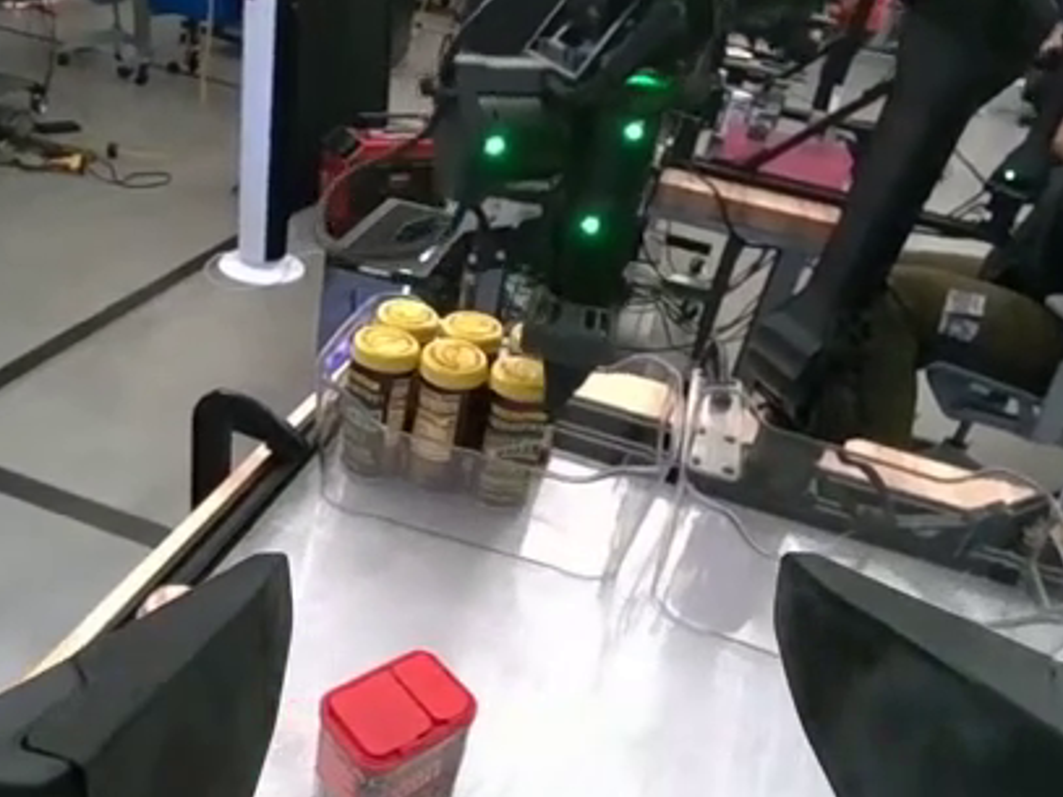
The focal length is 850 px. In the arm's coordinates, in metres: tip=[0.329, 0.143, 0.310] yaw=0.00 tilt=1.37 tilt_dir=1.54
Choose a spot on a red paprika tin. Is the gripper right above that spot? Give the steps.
Red paprika tin: at (398, 714)
Going straight down, the gripper lands: below the picture
Offset right in the picture ≈ -0.013 m
Offset up in the picture ≈ 0.179 m
Picture right, in the arm's axes = (cos(yaw), sin(yaw)) = (cos(0.00), sin(0.00)) = (1.000, 0.000)
Picture up, in the arm's axes = (-sin(yaw), cos(yaw)) = (0.000, 1.000)
Move = offset right · picture right + offset up · picture up = -0.013 · (1.000, 0.000) + 0.179 · (0.000, 1.000) = (-0.013, 0.179) m
Target = tip + move = (0.329, 0.143) + (-0.013, 0.179) = (0.316, 0.322) m
Length of the move = √((-0.013)² + 0.179²) = 0.179 m
Lined up (within 0.02 m)? 0.179 ≥ 0.02, so no
